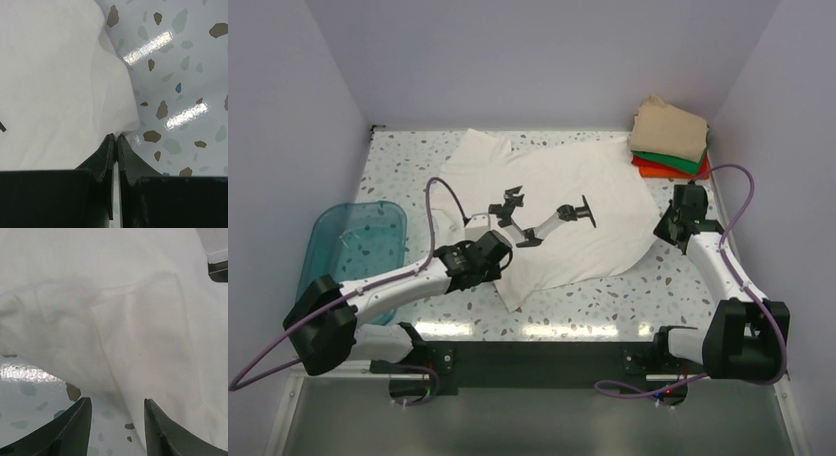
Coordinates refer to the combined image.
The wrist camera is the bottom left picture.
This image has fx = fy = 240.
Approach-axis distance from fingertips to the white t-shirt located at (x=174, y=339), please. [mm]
66

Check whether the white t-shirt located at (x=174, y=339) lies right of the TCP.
Yes.

